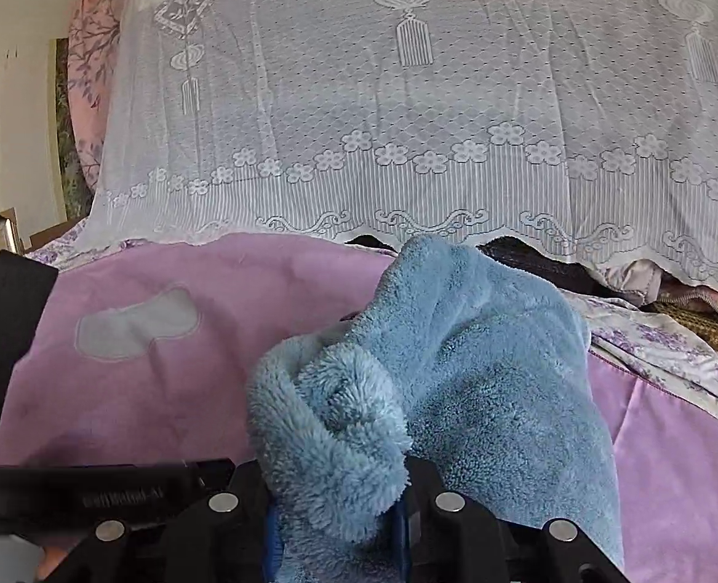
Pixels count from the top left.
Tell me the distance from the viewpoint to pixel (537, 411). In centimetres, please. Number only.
11.3

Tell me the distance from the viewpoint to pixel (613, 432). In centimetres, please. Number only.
24.3

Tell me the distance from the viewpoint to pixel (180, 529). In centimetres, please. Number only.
5.9

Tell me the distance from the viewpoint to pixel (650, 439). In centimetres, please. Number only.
23.1

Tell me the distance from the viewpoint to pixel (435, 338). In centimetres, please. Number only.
13.3

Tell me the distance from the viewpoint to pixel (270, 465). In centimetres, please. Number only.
8.2

